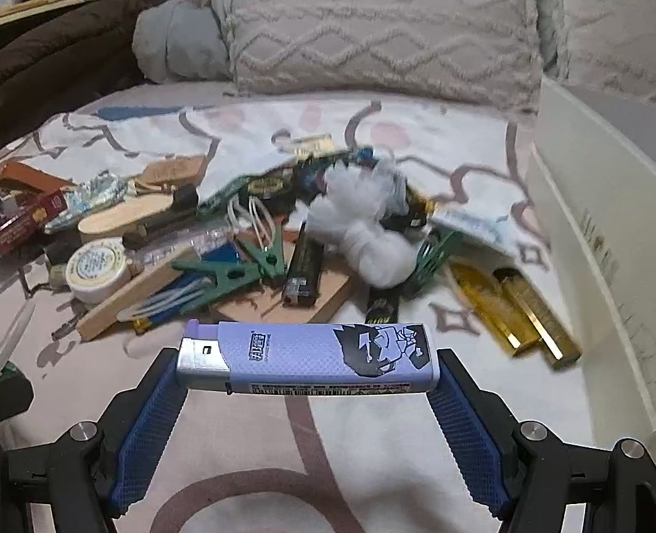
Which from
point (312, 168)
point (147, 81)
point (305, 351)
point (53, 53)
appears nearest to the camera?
point (305, 351)

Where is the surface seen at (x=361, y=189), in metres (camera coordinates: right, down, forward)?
(0.020, -0.045, 0.217)

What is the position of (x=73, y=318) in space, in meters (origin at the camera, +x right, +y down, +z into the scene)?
(-0.178, 0.038, 0.221)

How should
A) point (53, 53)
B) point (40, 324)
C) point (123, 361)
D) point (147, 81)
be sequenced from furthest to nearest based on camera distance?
1. point (147, 81)
2. point (53, 53)
3. point (40, 324)
4. point (123, 361)

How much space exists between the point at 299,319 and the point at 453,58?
64.5cm

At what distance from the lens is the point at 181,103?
689mm

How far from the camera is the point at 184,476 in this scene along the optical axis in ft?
0.461

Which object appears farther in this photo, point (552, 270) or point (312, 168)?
point (312, 168)

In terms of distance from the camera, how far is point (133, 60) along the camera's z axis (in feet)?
2.587

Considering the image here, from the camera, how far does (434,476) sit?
0.140 m

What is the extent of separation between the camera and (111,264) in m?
0.235

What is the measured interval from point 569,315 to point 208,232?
0.248 m

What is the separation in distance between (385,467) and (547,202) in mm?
244

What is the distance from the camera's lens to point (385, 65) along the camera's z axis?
646mm

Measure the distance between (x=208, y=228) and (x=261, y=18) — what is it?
0.608 meters

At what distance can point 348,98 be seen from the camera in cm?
65.8

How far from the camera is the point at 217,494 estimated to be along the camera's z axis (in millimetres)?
135

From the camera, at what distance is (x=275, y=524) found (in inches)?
4.94

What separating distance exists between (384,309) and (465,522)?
0.402ft

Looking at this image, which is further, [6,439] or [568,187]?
[568,187]

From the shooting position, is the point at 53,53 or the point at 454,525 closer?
the point at 454,525

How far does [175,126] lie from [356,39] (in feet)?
1.287

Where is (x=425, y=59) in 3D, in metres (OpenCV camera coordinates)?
(0.189, -0.389, 0.627)
